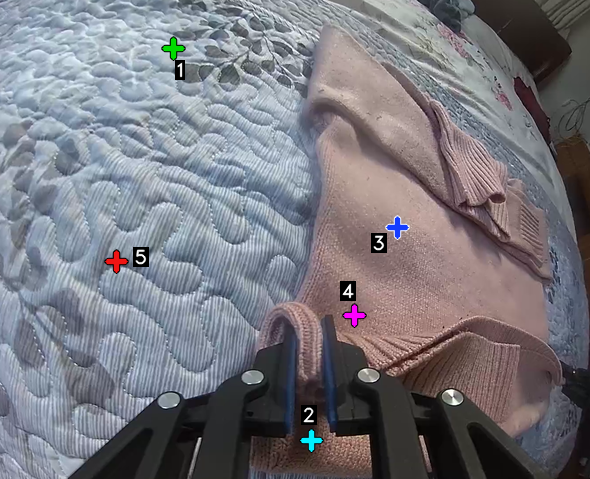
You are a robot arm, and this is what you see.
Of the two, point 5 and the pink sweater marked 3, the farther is the pink sweater marked 3.
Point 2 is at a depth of 8.9 cm.
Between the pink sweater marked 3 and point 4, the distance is 7.8 cm.
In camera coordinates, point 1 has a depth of 16.4 cm.
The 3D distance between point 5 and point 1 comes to 17.5 cm.
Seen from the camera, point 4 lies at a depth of 15.2 cm.
